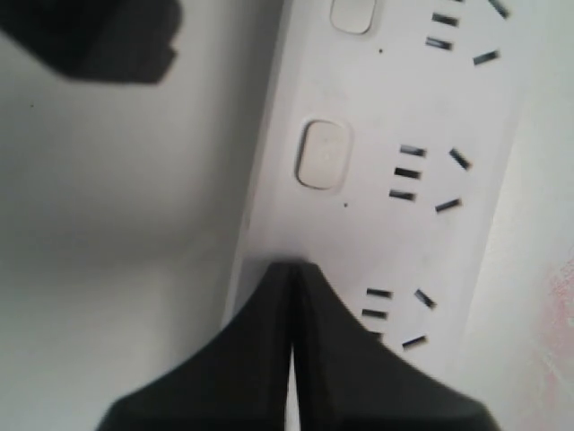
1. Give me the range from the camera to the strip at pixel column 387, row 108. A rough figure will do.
11 centimeters
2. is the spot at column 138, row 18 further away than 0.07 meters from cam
yes
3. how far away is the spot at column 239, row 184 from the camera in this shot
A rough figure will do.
13 centimeters
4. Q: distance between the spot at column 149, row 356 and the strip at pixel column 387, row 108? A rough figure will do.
10 centimeters
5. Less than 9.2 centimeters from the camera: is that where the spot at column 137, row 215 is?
no
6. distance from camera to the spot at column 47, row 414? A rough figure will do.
13 centimeters
